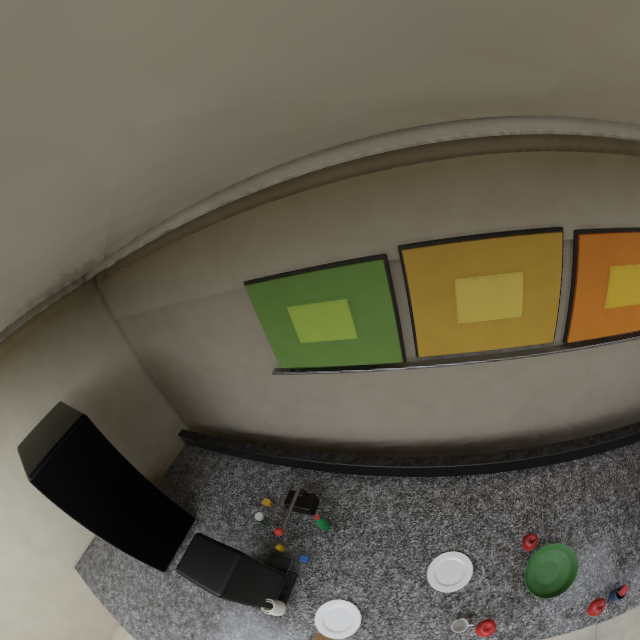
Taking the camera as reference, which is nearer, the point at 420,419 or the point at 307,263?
the point at 307,263

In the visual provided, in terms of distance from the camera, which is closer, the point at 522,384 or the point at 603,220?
the point at 603,220

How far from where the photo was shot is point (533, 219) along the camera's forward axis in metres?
1.001

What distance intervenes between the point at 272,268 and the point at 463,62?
142.6cm

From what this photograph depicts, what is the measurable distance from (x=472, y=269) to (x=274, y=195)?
1.074 meters

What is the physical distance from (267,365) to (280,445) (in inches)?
44.81

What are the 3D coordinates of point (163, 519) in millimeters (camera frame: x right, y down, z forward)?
(-1204, 1535, 1525)

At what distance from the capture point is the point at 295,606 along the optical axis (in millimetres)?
1084

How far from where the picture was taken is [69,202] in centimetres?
30.1

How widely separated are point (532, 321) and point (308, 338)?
1332 millimetres

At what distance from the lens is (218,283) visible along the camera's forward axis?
1.764m

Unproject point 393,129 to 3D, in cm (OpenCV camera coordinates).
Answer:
(27.9, -72.2, 86.4)

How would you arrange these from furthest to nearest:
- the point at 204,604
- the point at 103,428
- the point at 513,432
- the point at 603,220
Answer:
the point at 103,428 > the point at 513,432 > the point at 204,604 > the point at 603,220

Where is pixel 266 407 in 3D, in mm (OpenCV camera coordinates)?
(-473, 774, 2361)

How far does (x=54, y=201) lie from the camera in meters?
0.255

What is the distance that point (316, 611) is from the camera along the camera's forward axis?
3.394 feet

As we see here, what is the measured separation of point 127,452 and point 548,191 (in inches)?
161.02

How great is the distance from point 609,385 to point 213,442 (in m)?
3.494

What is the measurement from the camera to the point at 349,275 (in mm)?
1429

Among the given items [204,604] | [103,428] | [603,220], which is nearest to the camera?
[603,220]

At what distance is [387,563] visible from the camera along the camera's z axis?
1.240m

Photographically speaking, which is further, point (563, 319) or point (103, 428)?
point (103, 428)

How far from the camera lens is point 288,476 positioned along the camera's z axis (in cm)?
208.4
